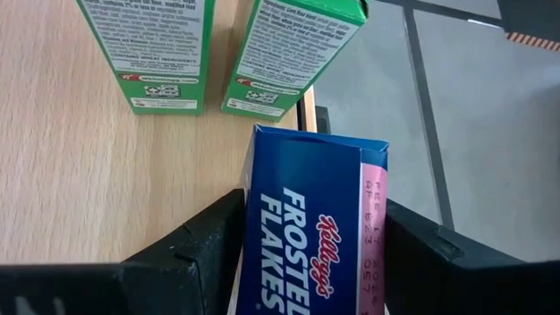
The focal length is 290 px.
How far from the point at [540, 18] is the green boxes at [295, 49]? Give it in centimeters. 288.6 centimeters
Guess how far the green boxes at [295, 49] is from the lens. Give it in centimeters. 12.2 centimeters
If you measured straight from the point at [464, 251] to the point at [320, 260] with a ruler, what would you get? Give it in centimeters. 3.3 centimeters
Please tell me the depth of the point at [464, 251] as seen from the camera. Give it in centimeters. 6.2 centimeters
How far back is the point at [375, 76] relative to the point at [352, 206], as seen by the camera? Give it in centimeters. 145.0 centimeters
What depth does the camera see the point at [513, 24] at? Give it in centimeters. 196.2 centimeters
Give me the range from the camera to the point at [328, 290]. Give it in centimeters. 7.6 centimeters
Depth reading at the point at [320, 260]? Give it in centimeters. 7.7 centimeters
